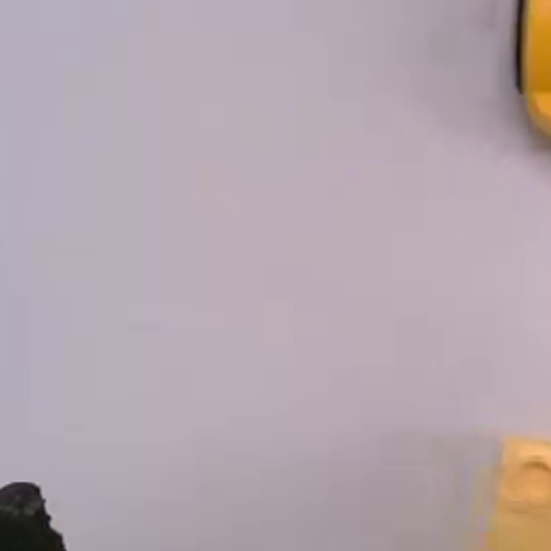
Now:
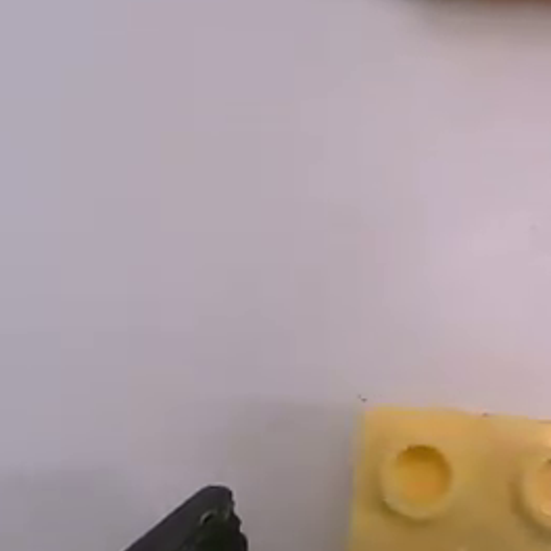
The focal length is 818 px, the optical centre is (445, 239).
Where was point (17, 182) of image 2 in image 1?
[270, 280]
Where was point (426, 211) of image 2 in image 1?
[546, 305]
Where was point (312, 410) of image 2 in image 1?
[463, 442]
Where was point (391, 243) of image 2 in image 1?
[520, 327]
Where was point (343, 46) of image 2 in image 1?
[489, 187]
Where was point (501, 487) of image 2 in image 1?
out of view
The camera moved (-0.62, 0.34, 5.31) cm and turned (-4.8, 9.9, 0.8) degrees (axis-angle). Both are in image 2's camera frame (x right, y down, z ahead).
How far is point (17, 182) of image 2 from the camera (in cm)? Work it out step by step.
Same point in image 1: (270, 280)
Lens distortion: small
Corrected for the turn = (270, 280) rotated by (4.8, -9.9, -0.8) degrees = (115, 215)
Parallax in x = 115 - 17 = 98 px
Pixels from centre = 115 - 445 = -330 px
Depth = (focal length · move right - pixels from centre · move ahead) / parallax = (818 · (-0.62) - (-330) · 5.31) / 98 = (-507.16 - (-1752.3)) / 98 = 1245.14 / 98 = 12.7 cm
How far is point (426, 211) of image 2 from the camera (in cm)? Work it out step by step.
Same point in image 1: (546, 305)
Lens distortion: small
Corrected for the turn = (546, 305) rotated by (4.8, -9.9, -0.8) degrees = (404, 236)
Parallax in y = 236 - 211 = 25 px
Pixels from centre = 236 - 239 = -3 px
Depth = (focal length · move down - pixels from centre · move ahead) / parallax = (818 · 0.34 - (-3) · 5.31) / 25 = (278.12 - (-15.93)) / 25 = 294.05 / 25 = 11.8 cm
